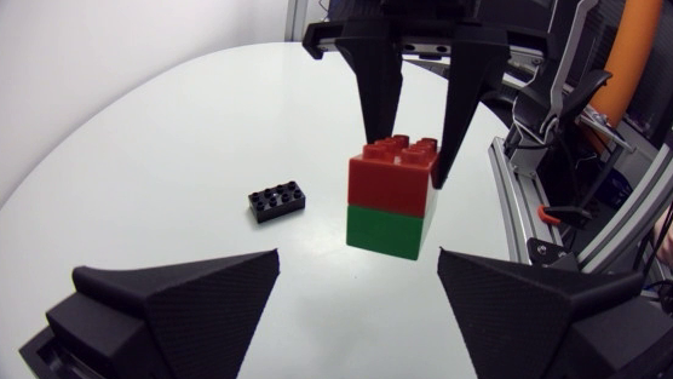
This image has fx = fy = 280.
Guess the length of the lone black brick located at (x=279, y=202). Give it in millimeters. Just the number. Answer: 65
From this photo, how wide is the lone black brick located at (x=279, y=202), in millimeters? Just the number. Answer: 37
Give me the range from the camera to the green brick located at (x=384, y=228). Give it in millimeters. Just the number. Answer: 107
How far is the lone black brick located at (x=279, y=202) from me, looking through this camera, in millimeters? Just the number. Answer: 309
